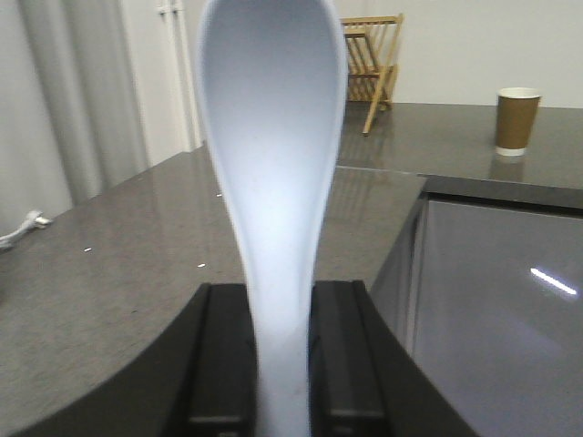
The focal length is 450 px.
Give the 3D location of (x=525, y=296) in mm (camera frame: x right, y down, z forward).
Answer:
(514, 201, 953)

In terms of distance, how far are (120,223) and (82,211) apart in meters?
0.12

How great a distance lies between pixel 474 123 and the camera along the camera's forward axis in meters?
1.23

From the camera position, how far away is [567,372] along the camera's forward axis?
98.1 cm

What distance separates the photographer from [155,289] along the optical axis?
2.074 feet

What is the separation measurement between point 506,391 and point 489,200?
0.49m

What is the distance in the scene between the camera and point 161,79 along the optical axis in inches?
43.00

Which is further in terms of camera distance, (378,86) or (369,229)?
(378,86)

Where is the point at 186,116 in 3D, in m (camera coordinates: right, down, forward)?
(-0.243, -0.217, 1.160)

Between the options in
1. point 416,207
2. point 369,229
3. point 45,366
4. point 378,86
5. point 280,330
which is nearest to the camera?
point 280,330

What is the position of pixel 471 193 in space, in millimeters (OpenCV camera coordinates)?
(385, -15, 910)

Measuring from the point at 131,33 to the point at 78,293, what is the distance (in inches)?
24.27

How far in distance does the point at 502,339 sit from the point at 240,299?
1077mm

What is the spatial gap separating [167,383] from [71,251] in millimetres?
752

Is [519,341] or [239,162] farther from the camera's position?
[519,341]

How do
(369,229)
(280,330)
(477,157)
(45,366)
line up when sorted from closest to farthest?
(280,330) < (45,366) < (369,229) < (477,157)

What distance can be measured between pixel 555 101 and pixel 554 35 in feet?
0.60

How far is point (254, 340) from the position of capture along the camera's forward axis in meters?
0.10

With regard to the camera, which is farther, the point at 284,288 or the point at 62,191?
the point at 62,191

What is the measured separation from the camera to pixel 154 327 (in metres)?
0.56

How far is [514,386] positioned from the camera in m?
1.05

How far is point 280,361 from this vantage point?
0.10 meters

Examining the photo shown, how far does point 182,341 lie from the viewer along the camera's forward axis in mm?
87
